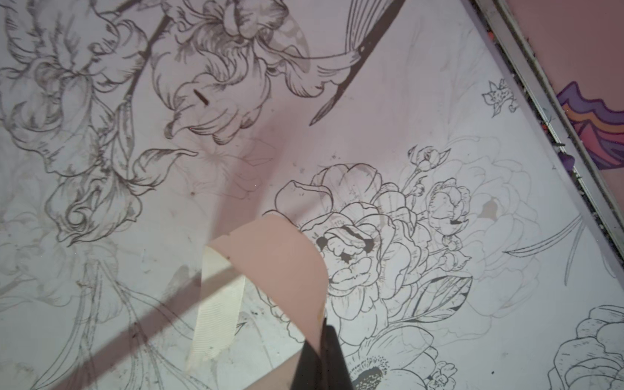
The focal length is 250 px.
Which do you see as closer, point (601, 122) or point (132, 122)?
point (132, 122)

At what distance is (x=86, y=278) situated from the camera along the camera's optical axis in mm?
153

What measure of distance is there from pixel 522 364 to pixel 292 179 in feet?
0.63

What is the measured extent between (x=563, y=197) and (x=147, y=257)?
25.7cm

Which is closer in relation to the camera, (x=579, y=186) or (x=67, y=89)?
(x=67, y=89)

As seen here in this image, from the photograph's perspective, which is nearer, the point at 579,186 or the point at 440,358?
the point at 440,358

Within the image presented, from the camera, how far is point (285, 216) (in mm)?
150

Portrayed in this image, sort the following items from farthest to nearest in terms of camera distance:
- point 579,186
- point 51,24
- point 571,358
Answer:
point 579,186 → point 571,358 → point 51,24

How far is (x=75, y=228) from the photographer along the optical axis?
150mm

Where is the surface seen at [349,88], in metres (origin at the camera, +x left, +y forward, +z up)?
(-0.021, 0.143, 0.057)

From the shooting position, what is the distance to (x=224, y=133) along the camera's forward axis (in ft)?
0.48

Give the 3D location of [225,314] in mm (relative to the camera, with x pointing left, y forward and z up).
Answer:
(53, 155, -69)

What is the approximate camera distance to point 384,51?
0.464 feet

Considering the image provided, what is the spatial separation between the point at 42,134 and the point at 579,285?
33.7cm

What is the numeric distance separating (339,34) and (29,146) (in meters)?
0.18

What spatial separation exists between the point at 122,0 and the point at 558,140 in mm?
308

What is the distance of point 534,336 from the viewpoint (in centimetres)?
16.0

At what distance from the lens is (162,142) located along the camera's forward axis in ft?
0.48

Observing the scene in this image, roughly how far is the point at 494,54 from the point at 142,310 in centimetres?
25.3

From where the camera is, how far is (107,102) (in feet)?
0.47

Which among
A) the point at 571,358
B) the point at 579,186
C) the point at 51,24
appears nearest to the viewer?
the point at 51,24

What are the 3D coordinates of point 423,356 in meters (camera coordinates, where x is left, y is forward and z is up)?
(-0.074, 0.160, -0.099)

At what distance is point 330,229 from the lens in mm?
151
